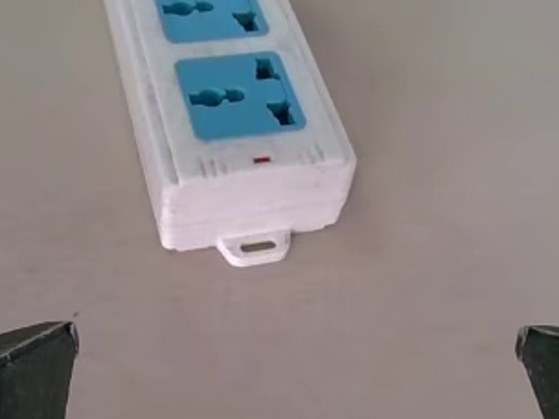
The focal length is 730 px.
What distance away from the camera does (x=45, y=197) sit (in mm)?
243

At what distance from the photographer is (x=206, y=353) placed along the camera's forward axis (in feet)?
0.711

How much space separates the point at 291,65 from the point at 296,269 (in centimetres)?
6.6

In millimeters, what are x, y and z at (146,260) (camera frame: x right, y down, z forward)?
(-43, 16, 234)

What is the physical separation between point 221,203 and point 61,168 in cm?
7.1

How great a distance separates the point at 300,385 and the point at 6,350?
146mm

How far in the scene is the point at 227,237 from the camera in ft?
0.752

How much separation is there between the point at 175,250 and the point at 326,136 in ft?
0.203

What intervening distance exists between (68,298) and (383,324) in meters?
0.099

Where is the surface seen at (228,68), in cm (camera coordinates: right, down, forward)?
(-1.6, -4.3, 23.1)

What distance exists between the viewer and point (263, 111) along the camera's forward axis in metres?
0.223

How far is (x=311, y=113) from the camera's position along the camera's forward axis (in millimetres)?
225

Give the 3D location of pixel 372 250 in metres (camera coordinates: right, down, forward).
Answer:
(0.031, 0.014, 0.249)

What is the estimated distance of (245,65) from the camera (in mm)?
233

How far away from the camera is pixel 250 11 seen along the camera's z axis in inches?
9.86

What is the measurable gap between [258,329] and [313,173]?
5.1cm

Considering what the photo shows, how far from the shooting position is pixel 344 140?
221 millimetres

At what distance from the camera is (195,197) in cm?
20.9
